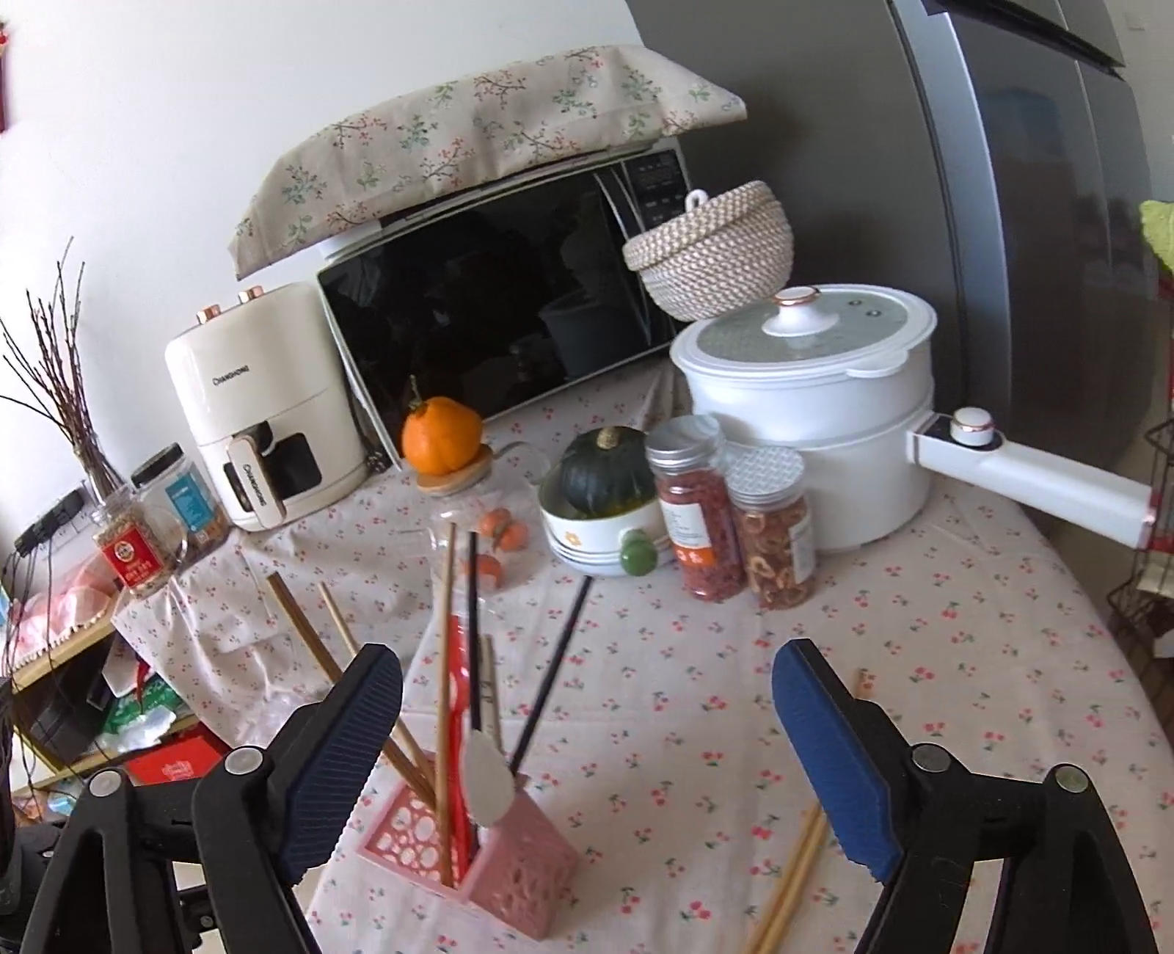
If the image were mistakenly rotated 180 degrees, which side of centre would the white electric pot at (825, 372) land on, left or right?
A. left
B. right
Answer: A.
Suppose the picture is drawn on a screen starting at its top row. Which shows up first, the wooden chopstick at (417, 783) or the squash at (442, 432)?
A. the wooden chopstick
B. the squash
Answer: B.
